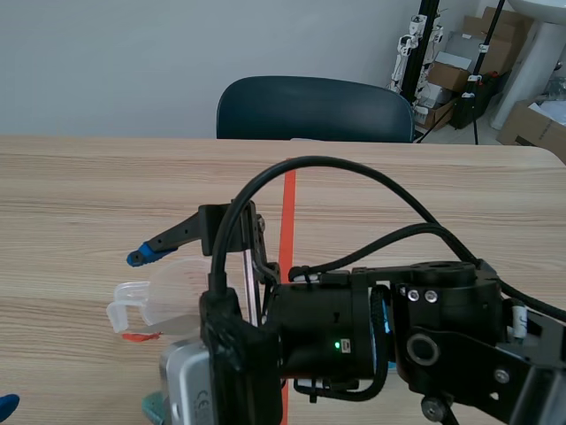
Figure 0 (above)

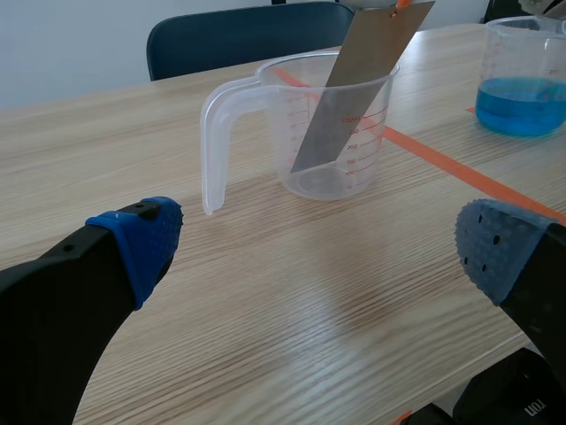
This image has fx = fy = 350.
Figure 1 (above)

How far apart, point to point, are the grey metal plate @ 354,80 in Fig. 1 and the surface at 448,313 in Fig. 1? 13.7 cm.
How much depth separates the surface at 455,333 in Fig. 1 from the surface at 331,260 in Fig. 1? 4.7 cm.
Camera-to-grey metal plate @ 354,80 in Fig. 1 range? 19.8 cm.
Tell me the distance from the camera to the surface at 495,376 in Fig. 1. 36.3 cm.
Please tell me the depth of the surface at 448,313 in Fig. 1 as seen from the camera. 17.5 cm.
